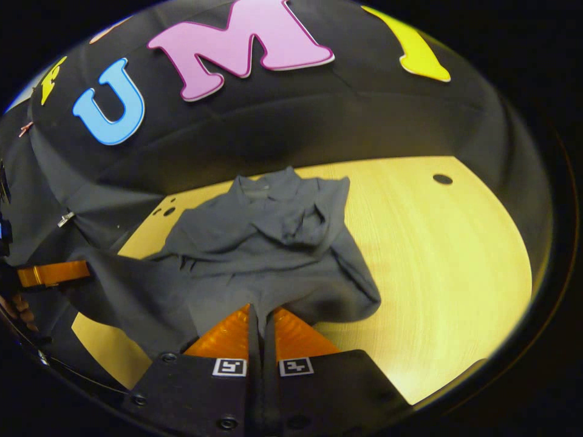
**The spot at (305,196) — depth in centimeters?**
43.2 cm

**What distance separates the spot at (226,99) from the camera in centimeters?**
35.8 cm

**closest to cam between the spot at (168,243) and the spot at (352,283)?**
The spot at (352,283)

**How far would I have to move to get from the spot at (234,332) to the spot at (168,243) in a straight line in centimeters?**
31.9 cm

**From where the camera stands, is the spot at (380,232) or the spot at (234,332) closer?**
The spot at (234,332)

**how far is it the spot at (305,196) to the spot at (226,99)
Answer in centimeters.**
31.9 cm

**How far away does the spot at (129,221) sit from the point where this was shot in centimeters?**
67.3 cm

